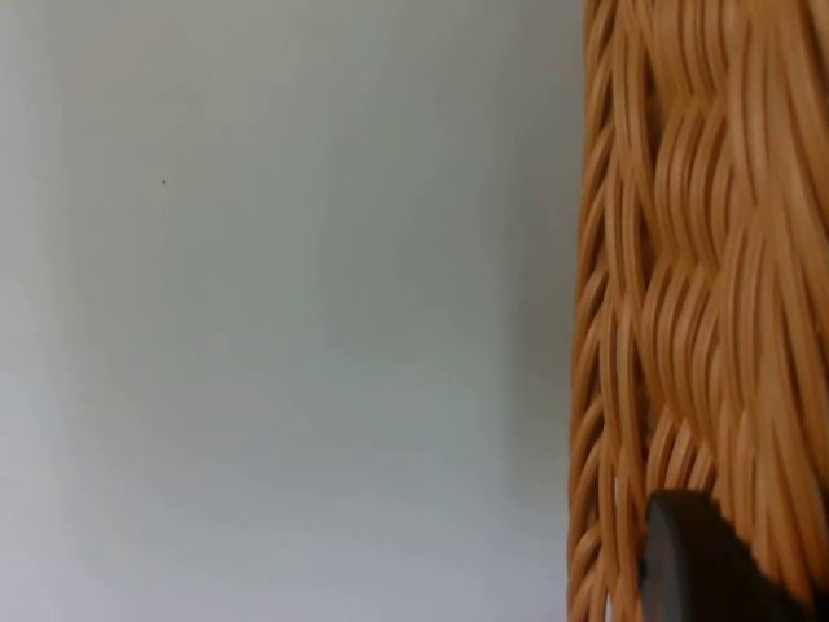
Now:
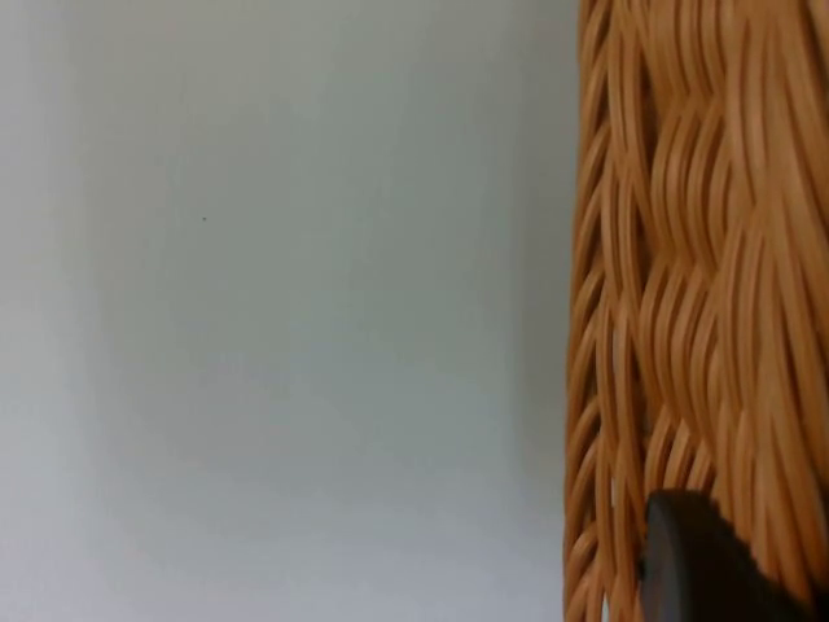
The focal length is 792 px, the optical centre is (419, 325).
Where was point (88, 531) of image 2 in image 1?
[52, 502]
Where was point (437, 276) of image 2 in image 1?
[408, 241]
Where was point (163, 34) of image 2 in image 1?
out of view
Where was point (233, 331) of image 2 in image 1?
[199, 297]
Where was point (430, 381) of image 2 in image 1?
[402, 348]
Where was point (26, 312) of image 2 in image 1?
out of view
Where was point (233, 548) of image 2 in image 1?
[202, 518]
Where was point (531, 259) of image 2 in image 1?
[504, 224]
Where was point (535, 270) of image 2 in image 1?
[508, 235]
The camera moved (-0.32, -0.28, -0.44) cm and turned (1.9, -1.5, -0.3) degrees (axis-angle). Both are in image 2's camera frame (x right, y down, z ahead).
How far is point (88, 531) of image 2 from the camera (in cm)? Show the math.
In image 1: (52, 502)
Lens distortion: small
Corrected for the turn = (52, 502) rotated by (-1.9, 1.5, 0.3) degrees = (73, 526)
Disparity in x = 73 - 88 = -15 px
Pixels from centre = 73 - 419 = -346 px
Depth = (focal length × move right - pixels from centre × move ahead) / disparity = (792 × (-0.32) - (-346) × (-0.44)) / (-15) = (-253.44 - 152.24) / (-15) = -405.68 / (-15) = 27.0 cm
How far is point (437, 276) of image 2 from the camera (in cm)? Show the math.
In image 1: (408, 241)
Lens distortion: small
Corrected for the turn = (408, 241) rotated by (-1.9, 1.5, 0.3) degrees = (429, 267)
Disparity in y = 267 - 276 = -9 px, too small to triangulate
Depth ≈ 30.8 cm
